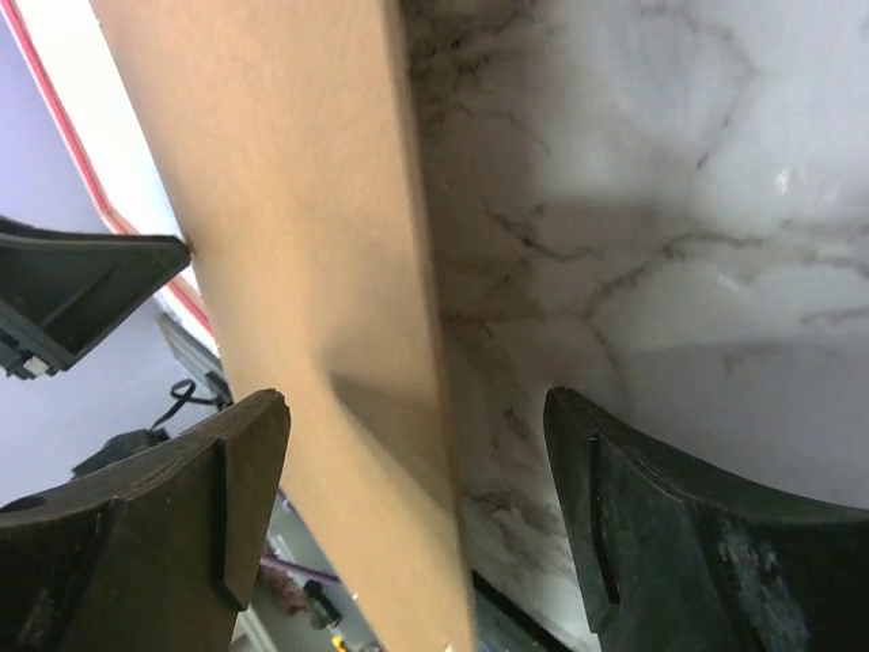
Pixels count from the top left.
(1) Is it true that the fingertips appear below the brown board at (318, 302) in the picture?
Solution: Yes.
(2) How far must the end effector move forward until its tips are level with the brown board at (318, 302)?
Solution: About 37 mm, forward only.
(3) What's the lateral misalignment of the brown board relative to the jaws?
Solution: Approximately 32 mm to the left.
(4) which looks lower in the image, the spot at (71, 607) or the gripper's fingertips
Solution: In the image, the spot at (71, 607) appears lower than the gripper's fingertips.
